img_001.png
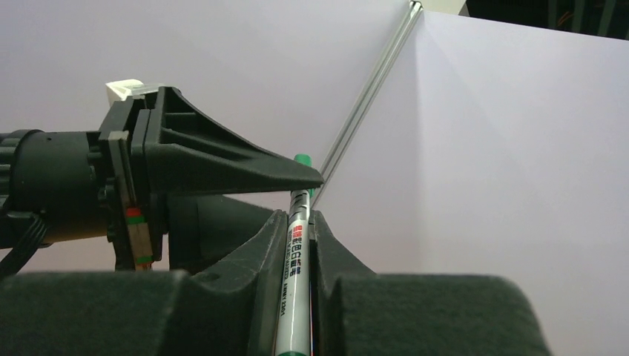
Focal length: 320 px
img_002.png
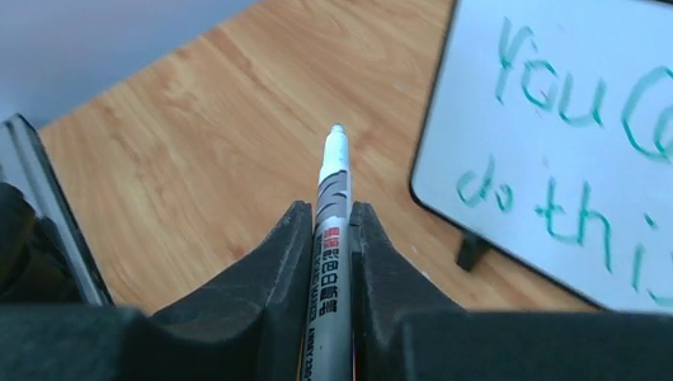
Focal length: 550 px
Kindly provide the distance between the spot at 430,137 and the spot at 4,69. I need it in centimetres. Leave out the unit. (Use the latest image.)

54.6

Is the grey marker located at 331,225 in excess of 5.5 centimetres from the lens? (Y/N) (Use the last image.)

Y

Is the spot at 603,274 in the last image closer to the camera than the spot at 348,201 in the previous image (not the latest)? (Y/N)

Y

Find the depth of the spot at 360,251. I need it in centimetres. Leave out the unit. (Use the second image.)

10.9

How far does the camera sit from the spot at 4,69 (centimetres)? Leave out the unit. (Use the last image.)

67.1

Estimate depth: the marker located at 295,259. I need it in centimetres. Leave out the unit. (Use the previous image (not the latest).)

11.3

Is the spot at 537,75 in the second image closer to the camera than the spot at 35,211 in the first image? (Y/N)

N

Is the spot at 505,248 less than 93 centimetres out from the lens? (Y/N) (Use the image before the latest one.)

Y

